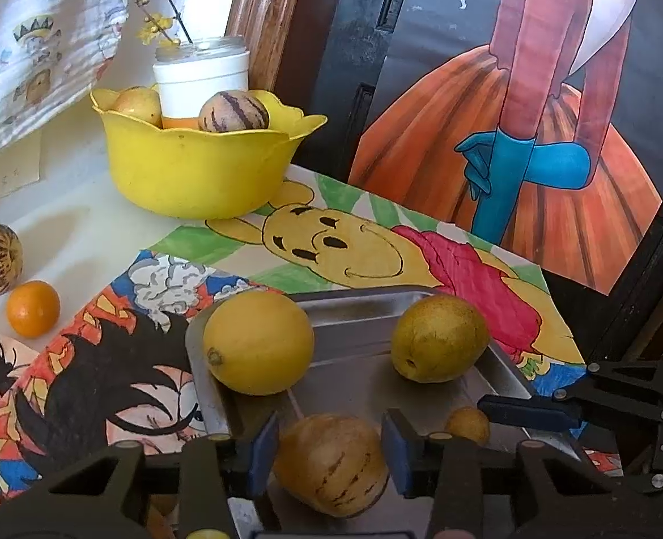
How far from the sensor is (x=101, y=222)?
1.050 ft

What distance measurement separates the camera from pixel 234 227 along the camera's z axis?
1.230 ft

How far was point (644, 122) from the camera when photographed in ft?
1.89

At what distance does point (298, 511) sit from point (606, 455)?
210mm

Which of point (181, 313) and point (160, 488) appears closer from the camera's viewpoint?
point (160, 488)

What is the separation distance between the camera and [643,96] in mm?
554

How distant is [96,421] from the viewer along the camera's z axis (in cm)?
17.3

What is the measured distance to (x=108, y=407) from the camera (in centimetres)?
18.2

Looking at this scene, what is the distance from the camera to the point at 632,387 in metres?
0.17

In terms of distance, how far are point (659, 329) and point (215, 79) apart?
92.5 centimetres

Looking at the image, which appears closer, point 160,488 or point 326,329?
point 160,488

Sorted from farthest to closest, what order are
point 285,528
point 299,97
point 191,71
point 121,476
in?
point 299,97, point 191,71, point 285,528, point 121,476

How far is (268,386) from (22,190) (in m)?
0.30

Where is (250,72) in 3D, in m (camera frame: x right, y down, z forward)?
(-0.095, -0.237, 0.456)

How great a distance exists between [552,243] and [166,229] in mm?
678

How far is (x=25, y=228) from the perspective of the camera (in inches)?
11.35

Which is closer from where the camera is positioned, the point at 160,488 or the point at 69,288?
the point at 160,488

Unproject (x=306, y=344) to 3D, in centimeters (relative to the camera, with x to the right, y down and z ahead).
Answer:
(-1.3, 3.8, 21.1)

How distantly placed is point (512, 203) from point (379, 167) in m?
0.25

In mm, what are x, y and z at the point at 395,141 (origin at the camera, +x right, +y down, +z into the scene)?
(107, -219, 688)

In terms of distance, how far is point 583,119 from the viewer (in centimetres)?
60.4

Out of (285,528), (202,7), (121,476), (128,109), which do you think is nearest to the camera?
(121,476)

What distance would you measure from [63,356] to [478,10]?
0.70m
